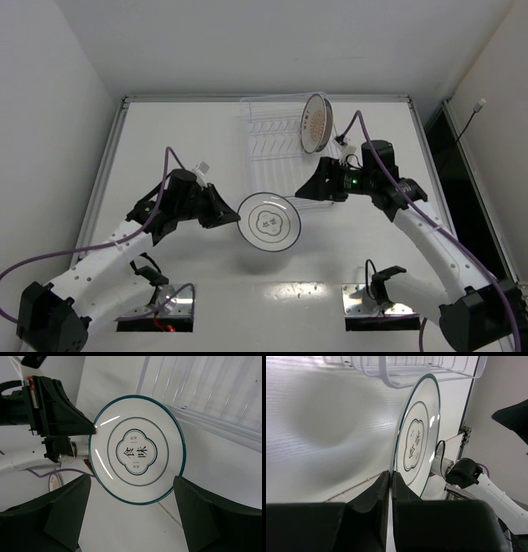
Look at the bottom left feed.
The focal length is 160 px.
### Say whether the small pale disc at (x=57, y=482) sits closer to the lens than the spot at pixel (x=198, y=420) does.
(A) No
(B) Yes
A

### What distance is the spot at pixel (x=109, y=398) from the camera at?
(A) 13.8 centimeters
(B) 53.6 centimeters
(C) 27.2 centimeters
B

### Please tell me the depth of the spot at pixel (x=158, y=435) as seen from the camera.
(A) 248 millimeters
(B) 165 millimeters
A

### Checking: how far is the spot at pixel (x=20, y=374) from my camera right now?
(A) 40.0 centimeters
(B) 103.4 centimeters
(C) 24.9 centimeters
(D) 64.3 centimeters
C

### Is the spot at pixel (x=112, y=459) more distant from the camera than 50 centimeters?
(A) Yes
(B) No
B

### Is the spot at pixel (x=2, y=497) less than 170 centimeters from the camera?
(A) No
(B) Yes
B

